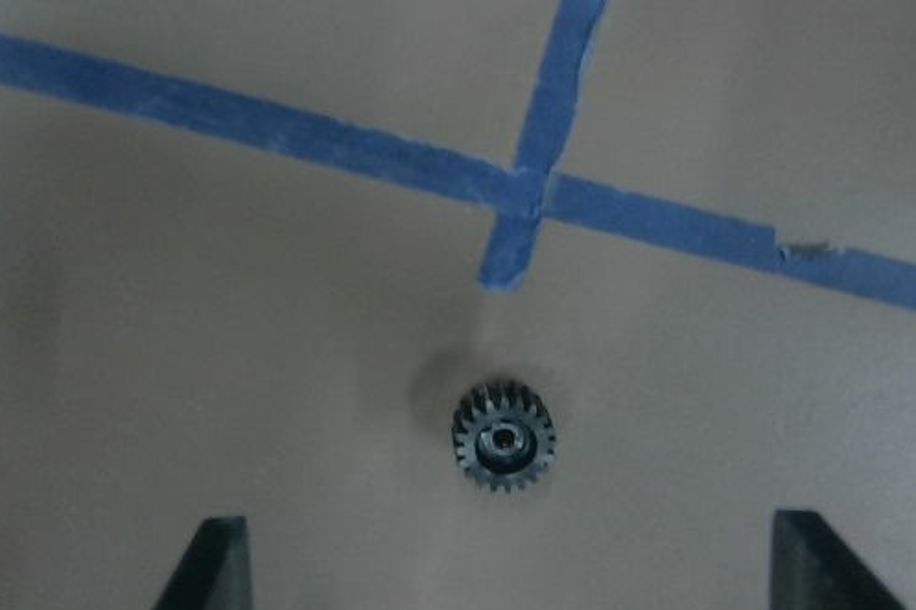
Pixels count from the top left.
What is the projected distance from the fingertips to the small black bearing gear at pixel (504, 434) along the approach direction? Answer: 1.0 inches
